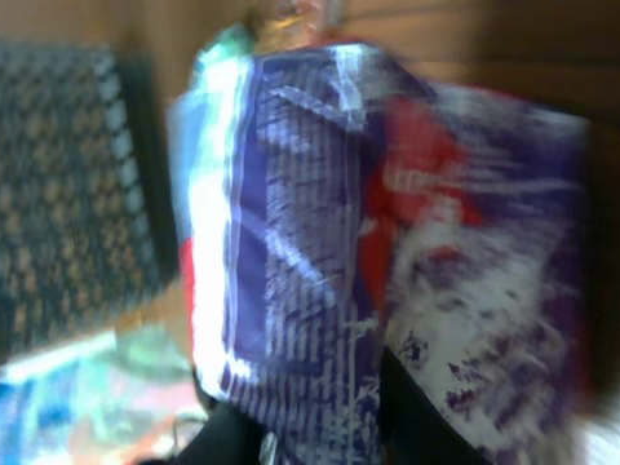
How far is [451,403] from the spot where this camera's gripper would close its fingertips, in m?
0.033

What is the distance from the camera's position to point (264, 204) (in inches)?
2.75

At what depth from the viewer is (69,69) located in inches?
18.90

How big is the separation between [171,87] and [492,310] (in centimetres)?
45.2

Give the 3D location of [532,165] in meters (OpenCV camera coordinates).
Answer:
(0.058, -0.017, 0.108)

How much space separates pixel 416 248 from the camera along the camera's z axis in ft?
0.302

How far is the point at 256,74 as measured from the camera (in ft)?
0.242

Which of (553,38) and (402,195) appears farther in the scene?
(553,38)

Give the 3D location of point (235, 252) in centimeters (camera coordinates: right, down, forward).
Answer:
(-1.2, 0.3, 7.1)

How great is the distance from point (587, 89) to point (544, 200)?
0.040 meters

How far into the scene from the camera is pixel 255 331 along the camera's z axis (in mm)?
69

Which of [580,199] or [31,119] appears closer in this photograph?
[580,199]

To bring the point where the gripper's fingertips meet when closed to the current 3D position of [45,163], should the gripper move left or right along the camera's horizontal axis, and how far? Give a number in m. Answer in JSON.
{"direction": "left", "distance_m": 0.304}

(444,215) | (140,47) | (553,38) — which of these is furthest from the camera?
(140,47)

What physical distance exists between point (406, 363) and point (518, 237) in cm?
4.6

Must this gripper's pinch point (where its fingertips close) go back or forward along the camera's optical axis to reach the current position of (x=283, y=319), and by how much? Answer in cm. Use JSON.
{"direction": "back", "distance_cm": 2.7}

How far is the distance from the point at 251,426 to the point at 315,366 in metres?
0.013

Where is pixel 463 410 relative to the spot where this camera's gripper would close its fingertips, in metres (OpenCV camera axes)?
(0.036, 0.008, 0.004)

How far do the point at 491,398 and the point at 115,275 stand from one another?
0.543 m

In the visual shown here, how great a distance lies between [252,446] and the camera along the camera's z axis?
0.209 feet

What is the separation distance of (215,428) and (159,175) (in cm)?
55.1

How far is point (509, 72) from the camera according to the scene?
5.50 inches

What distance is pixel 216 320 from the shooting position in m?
0.072

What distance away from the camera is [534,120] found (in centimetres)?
11.0

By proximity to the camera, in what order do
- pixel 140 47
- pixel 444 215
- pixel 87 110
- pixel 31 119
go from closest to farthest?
pixel 444 215 < pixel 31 119 < pixel 87 110 < pixel 140 47

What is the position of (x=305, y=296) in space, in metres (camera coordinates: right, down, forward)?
(-0.001, 0.010, 0.068)
